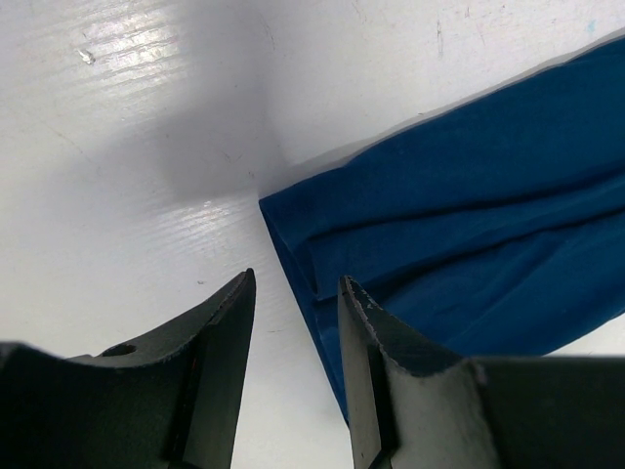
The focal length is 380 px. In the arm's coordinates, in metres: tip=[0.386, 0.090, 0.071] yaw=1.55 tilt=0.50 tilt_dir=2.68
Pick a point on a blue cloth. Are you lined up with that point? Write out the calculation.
Blue cloth: at (479, 222)
Spot straight below the gripper: (276, 226)
Offset right in the picture ≈ 0.118 m
Offset up in the picture ≈ -0.006 m
Picture right, in the arm's axes = (cos(yaw), sin(yaw)) = (cos(1.55), sin(1.55)) = (0.021, 1.000)
Picture up, in the arm's axes = (-sin(yaw), cos(yaw)) = (-1.000, 0.021)
Move = offset right · picture right + offset up · picture up = 0.118 · (0.021, 1.000) + (-0.006) · (-1.000, 0.021) = (0.008, 0.118) m
Goal = tip + move = (0.386, 0.090) + (0.008, 0.118) = (0.394, 0.208) m
Length of the move = √(0.008² + 0.118²) = 0.118 m
Lined up (within 0.02 m)? 0.118 ≥ 0.02, so no
